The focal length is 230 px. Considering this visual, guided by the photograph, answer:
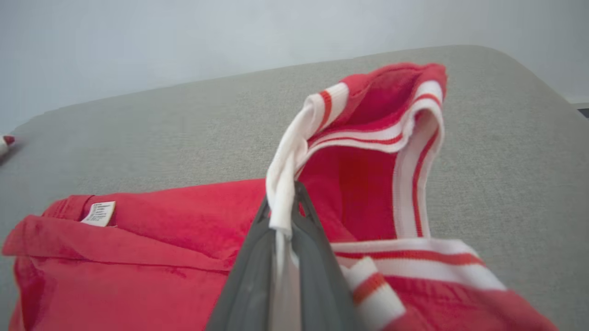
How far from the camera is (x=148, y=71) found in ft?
1.982

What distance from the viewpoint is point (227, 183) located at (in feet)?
0.765

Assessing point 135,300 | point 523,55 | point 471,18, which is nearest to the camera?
point 135,300

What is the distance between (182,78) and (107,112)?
260 mm

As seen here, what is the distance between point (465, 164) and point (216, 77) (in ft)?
1.951

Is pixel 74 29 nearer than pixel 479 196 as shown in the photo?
No

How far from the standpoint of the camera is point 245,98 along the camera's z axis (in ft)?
1.125

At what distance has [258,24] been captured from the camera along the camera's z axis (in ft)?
1.673

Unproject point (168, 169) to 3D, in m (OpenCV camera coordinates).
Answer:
(-0.149, 0.007, 0.268)

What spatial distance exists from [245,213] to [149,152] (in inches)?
7.15

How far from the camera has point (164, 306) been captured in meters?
0.167

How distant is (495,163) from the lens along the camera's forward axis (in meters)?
0.210

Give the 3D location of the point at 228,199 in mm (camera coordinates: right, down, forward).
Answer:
(-62, 34, 218)

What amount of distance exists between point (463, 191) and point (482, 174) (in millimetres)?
30

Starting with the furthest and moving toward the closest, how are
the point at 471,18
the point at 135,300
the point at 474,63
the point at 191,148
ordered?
the point at 471,18 > the point at 474,63 > the point at 191,148 > the point at 135,300

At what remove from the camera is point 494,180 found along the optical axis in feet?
0.653

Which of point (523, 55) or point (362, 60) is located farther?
point (523, 55)

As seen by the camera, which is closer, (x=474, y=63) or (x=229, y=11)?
(x=474, y=63)

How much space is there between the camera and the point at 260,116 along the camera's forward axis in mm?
304

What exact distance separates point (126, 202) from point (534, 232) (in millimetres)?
366

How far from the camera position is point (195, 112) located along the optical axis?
1.117 feet

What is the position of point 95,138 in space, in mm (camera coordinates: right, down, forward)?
(-309, -40, 345)

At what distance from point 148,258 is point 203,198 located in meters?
0.067
